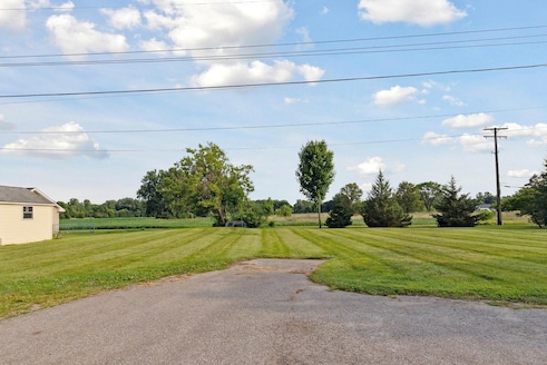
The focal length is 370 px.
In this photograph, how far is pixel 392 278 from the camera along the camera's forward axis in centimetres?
910

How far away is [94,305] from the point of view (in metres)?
6.88

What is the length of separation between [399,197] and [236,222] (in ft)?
112

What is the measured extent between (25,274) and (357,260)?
10111 millimetres

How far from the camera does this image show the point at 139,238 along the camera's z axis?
24.5 metres

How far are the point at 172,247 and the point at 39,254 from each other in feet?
18.5

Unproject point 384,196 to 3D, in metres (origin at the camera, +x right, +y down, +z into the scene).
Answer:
(11.83, 1.56, 39.95)

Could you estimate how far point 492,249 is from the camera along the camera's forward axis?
1459 cm

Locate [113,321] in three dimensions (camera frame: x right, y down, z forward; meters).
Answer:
(-2.58, 2.23, 5.81)

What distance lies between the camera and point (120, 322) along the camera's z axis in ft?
18.8

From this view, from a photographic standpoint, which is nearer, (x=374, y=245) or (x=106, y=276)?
(x=106, y=276)

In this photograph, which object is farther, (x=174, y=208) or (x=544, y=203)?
(x=174, y=208)

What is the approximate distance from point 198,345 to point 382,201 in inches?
1470

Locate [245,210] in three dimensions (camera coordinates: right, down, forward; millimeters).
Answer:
(-3512, 3630, 46428)

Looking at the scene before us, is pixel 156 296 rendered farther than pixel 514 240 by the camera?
No

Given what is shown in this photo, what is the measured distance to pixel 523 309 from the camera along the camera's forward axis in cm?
623

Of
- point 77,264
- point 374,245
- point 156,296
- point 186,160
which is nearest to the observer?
point 156,296

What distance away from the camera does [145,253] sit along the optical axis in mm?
15651

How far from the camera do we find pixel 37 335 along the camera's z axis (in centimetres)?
510

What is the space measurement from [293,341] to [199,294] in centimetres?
355

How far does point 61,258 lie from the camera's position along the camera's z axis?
1399cm

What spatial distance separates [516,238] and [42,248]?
81.1 ft

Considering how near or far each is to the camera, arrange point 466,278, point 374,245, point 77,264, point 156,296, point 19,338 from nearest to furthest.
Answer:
1. point 19,338
2. point 156,296
3. point 466,278
4. point 77,264
5. point 374,245
